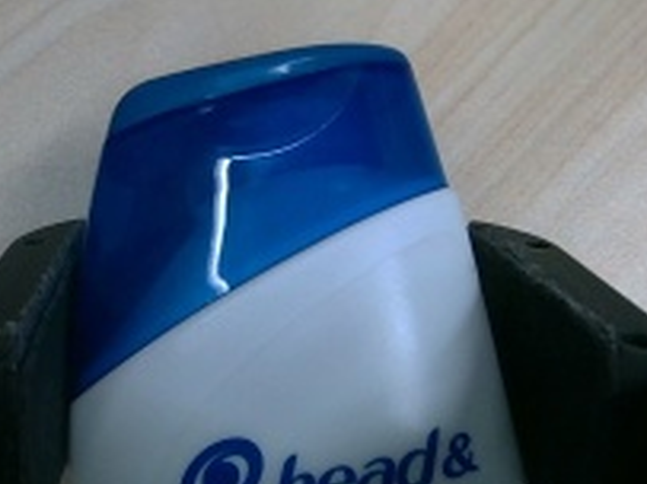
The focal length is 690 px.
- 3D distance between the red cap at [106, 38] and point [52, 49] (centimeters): Red cap not found
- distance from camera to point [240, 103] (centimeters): 7.6
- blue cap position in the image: [266, 186]
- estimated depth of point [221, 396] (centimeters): 7.0
